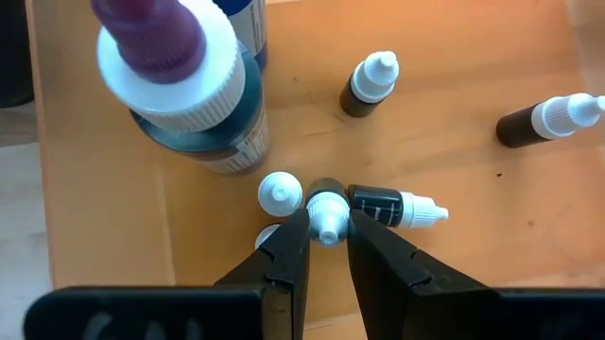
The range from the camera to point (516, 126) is 14.8 centimeters.
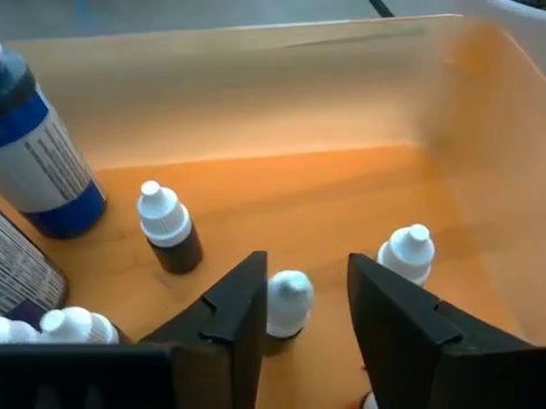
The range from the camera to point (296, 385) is 13.1 centimeters.
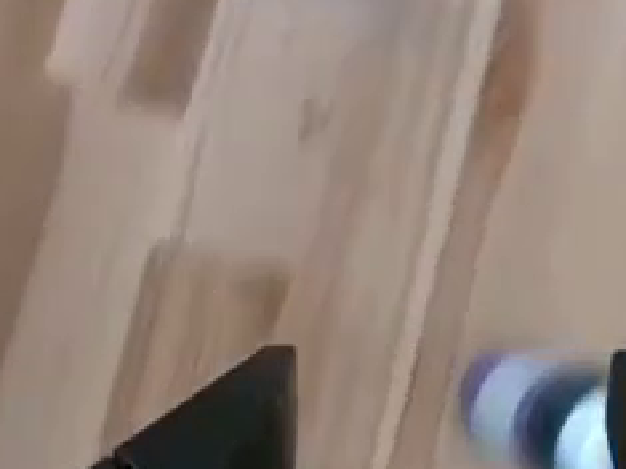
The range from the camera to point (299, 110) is 27.1 centimeters.
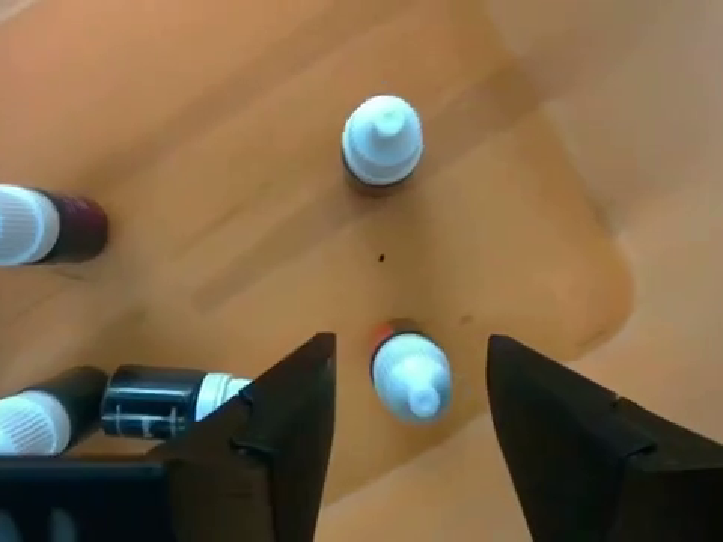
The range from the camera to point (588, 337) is 14.3 centimeters.
